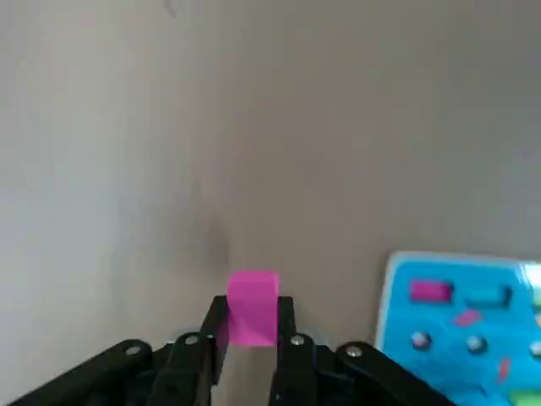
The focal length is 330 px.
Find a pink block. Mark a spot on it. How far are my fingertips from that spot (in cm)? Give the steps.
Where the fingertips would meet: at (254, 314), depth: about 15.6 cm
Pink block: at (252, 289), depth: about 14.1 cm
Ahead = object depth - fingertip depth = 14.1 - 15.6 = -1.5 cm
Right of the fingertips: about 0.0 cm
Down from the fingertips: about -1.5 cm
Distance = sqrt(ahead^2 + right^2 + down^2) = sqrt((-1.5)^2 + 0.0^2 + (-1.5)^2) = 2.1 cm
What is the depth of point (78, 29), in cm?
16.9
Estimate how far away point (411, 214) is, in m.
0.183
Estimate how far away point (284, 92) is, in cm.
17.1
